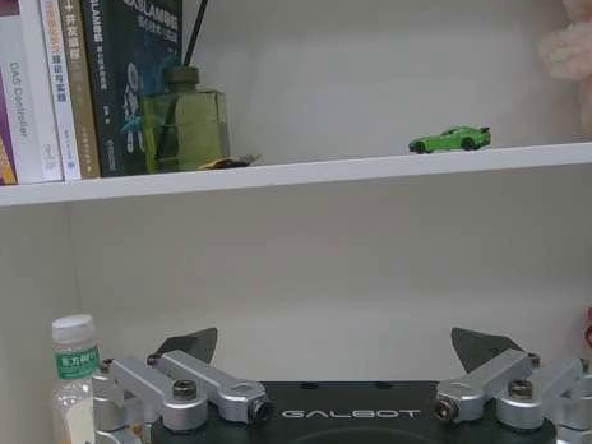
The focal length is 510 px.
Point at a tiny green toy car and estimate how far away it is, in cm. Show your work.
Position in the image: (462, 138)
Endpoints: (411, 142), (490, 136)
Span in pixels = sqrt((490 - 411)^2 + (142 - 136)^2) = 79 px
True span ≈ 7.7 cm
Depth = focal length * true span / span in pixels = 510 * 7.7 / 79 = 49.7 cm
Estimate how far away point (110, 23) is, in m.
0.500
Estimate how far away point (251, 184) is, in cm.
46.1
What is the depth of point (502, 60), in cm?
67.0
